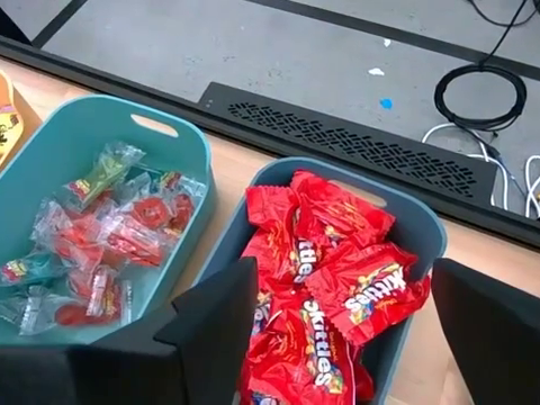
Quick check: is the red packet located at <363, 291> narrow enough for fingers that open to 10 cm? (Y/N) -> Y
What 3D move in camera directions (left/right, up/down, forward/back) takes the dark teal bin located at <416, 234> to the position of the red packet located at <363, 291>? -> left 4.0 cm, down 3.7 cm and back 1.7 cm
